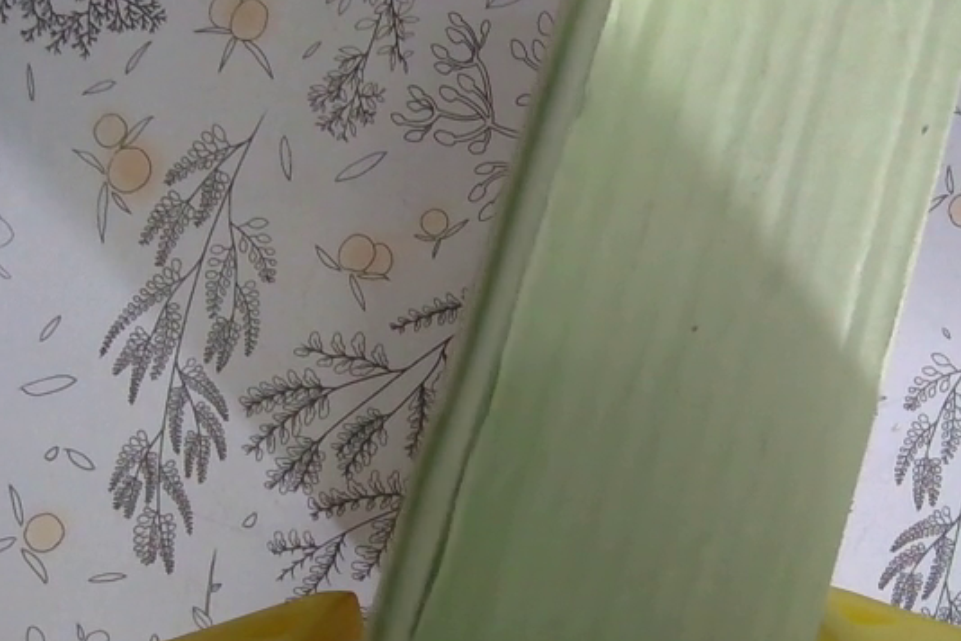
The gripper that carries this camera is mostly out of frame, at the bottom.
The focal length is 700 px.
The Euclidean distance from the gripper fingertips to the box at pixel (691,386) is 1.8 inches.
